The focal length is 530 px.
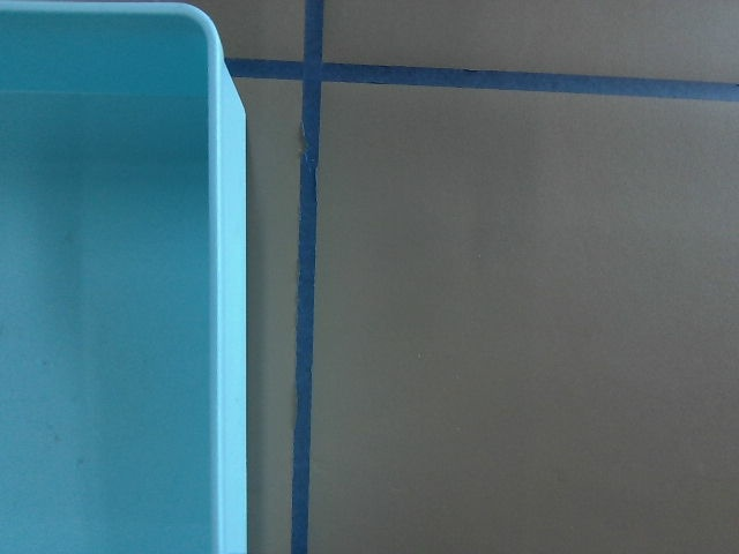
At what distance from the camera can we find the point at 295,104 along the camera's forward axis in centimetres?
30.1

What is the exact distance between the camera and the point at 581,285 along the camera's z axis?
319mm

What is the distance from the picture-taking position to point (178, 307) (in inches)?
12.06

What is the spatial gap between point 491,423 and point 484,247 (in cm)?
10.7

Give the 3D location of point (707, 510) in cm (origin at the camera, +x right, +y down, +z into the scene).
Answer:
(21.3, 14.9, 33.7)

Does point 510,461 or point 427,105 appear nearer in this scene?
point 427,105

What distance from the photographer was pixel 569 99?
0.308 m

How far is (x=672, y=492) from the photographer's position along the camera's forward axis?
334 millimetres

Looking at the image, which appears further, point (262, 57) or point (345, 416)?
point (345, 416)

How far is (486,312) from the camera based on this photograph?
318 millimetres

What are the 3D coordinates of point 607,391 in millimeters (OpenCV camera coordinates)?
(145, 71, 326)

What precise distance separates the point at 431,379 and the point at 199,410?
5.43 inches

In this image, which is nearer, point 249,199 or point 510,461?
point 249,199

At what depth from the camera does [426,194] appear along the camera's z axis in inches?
12.18

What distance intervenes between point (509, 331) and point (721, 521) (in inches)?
7.36

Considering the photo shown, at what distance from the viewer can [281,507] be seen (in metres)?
0.323

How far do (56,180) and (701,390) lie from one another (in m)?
0.400

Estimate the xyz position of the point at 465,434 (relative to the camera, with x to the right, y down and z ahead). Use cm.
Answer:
(5.8, 9.7, 32.4)

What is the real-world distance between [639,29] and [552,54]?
0.173ft

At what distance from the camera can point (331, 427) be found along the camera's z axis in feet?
1.050

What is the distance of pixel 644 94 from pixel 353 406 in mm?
250
